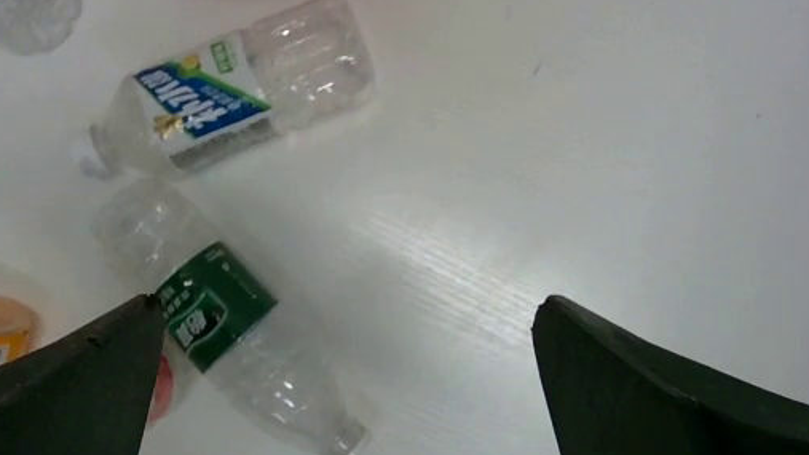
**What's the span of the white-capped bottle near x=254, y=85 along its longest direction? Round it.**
Estimated 19 centimetres.

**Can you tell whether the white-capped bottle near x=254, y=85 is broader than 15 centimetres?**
No

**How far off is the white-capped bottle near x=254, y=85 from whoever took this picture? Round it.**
Approximately 37 centimetres.

